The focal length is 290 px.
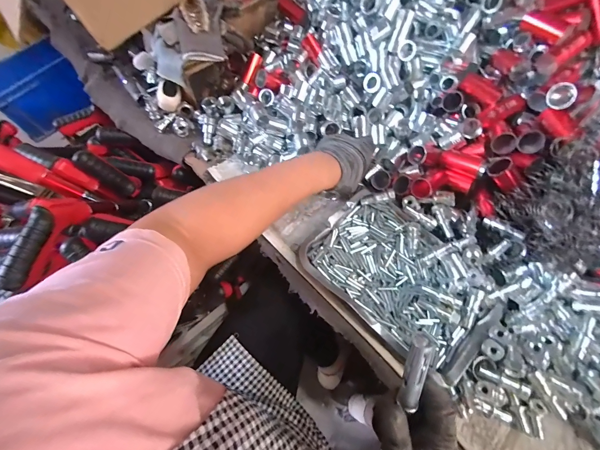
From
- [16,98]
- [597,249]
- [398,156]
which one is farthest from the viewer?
[16,98]

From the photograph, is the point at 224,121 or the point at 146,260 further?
the point at 224,121

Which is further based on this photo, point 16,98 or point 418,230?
point 16,98

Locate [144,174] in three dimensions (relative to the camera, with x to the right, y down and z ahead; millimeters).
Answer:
(-333, -108, 623)

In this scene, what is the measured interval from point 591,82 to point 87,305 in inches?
25.62

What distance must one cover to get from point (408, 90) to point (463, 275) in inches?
12.82

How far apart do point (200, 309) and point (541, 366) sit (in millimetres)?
605

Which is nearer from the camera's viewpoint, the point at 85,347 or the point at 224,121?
the point at 85,347

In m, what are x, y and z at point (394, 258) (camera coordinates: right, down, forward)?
(0.141, 0.049, 0.431)

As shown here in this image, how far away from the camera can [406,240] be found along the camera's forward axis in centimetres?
43.3

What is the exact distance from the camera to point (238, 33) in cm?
52.2

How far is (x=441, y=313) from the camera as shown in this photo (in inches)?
14.81

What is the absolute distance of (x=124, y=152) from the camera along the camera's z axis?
65.7 centimetres

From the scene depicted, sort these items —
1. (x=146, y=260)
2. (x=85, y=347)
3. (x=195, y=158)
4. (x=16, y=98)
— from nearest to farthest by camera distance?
(x=85, y=347), (x=146, y=260), (x=195, y=158), (x=16, y=98)

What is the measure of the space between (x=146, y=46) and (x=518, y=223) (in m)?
0.74

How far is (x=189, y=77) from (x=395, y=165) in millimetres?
390

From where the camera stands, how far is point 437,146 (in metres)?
0.47

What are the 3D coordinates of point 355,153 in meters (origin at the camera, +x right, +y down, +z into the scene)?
(0.079, -0.101, 0.411)

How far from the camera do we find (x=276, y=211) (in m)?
0.37

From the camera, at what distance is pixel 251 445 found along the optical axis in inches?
9.60

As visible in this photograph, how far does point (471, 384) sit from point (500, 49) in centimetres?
54.4

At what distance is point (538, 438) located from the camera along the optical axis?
13.47 inches

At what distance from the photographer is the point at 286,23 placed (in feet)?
1.95
